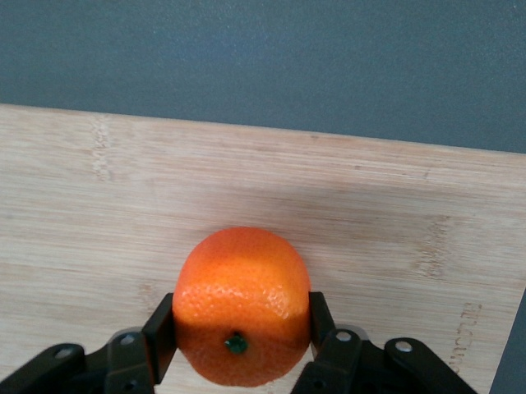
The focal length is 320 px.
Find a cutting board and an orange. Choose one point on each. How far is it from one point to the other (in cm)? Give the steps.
Cutting board: pixel (408, 231), depth ~ 17.0 cm
Orange: pixel (240, 305), depth ~ 12.5 cm
Offset in the image plane ~ 9.0 cm
Depth offset = 17.0 - 12.5 = 4.5 cm
Total distance = sqrt(offset in the image plane**2 + depth offset**2) = sqrt(9.0**2 + 4.5**2) = 10.1 cm
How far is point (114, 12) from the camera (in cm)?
16.1
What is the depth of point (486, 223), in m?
0.167
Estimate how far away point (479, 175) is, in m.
0.162
